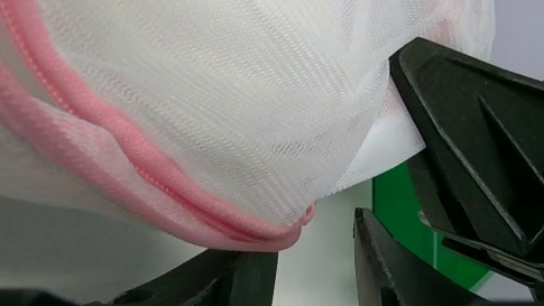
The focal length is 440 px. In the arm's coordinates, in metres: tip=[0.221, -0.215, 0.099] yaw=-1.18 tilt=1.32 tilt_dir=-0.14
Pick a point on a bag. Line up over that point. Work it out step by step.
Bag: at (183, 47)
Spot straight below the gripper: (134, 210)
Offset right in the picture ≈ -0.071 m, after correcting for the viewing angle (in raw pixels, the point is right of the landing spot)
Offset up in the picture ≈ 0.033 m
Picture right, in the arm's axes = (cos(yaw), sin(yaw)) = (cos(-1.18), sin(-1.18)) = (0.381, -0.925)
Picture up, in the arm's axes = (-sin(yaw), cos(yaw)) = (0.925, 0.381)
Move = offset right × picture right + offset up × picture up = -0.071 × (0.381, -0.925) + 0.033 × (0.925, 0.381) = (0.003, 0.078) m
Goal = tip + move = (0.221, -0.215) + (0.003, 0.078) = (0.224, -0.137) m
Length of the move = √(0.003² + 0.078²) = 0.078 m
Lined up already (within 0.02 m)? 0.078 ≥ 0.02, so no
